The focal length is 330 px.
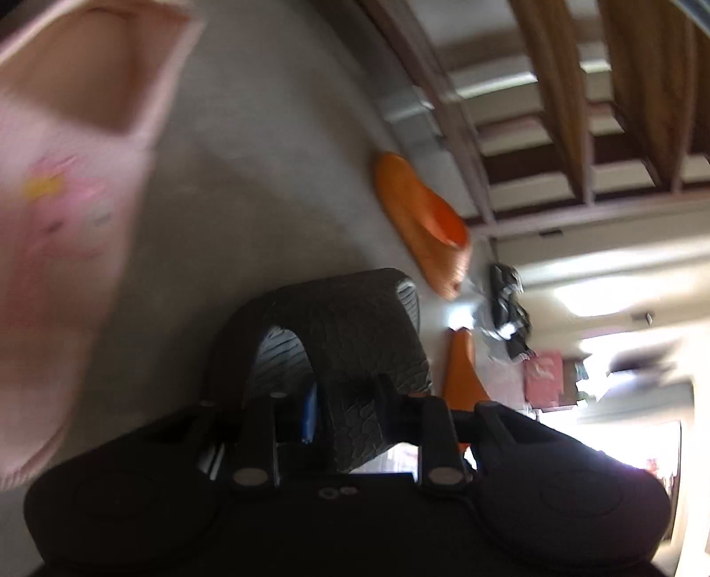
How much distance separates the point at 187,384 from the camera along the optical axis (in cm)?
14.8

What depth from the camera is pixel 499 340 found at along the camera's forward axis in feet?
3.607

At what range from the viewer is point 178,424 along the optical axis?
78 mm

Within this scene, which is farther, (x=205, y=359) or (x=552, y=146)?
(x=552, y=146)

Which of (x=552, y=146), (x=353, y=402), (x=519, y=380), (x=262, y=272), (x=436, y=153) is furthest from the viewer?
(x=519, y=380)

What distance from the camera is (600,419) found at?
278.1 centimetres

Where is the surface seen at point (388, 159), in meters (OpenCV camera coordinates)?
(0.042, -0.172, 0.363)

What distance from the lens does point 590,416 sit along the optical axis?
9.337ft

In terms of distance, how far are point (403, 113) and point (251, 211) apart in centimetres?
45.4

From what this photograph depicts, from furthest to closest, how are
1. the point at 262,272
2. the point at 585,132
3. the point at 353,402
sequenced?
the point at 585,132
the point at 262,272
the point at 353,402

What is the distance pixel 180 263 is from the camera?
153 mm

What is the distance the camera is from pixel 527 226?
0.538 m

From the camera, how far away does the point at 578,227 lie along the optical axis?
44.34 inches

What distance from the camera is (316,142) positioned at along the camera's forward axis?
27.6 centimetres

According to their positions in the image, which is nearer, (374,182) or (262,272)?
(262,272)

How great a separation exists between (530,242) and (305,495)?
145.2cm

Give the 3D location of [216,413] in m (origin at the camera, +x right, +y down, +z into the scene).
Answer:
(-0.039, 0.031, 0.086)

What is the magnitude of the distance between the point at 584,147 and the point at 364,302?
0.465 meters

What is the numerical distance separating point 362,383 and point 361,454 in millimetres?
33

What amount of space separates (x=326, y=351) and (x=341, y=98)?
1.062ft

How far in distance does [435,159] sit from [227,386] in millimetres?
664

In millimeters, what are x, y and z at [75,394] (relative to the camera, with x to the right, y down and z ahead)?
(-111, 36, 94)
